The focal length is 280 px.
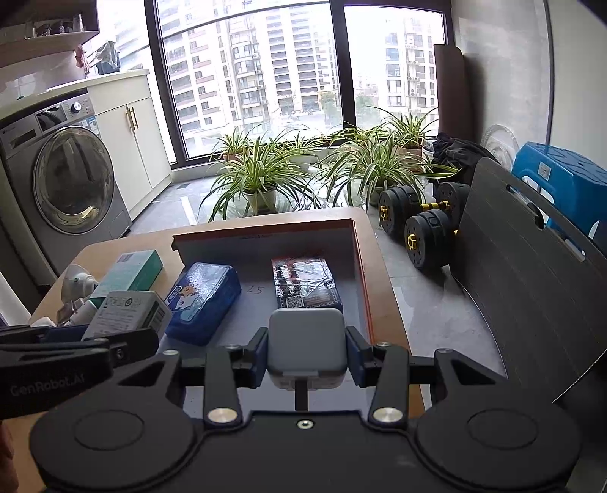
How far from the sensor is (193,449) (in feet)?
0.143

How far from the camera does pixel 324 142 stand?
1.701 metres

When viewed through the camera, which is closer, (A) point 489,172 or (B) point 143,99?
(A) point 489,172

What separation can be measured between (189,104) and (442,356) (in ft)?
6.927

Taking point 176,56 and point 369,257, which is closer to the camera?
point 369,257

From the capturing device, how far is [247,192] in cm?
120.9

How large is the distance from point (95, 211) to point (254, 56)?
131.5 cm

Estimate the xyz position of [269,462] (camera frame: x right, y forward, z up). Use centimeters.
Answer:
(-0.7, 4.3, -3.6)

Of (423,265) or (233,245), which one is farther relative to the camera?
(423,265)

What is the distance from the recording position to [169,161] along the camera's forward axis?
1.805 m

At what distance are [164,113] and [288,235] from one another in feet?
6.356

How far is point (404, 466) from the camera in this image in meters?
0.040

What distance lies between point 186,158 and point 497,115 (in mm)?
2025

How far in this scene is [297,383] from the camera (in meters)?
0.108

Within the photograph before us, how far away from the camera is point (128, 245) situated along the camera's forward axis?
0.449 metres

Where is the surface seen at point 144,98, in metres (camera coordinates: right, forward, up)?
(-1.064, 1.395, 1.098)

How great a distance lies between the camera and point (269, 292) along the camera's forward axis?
30.4 cm
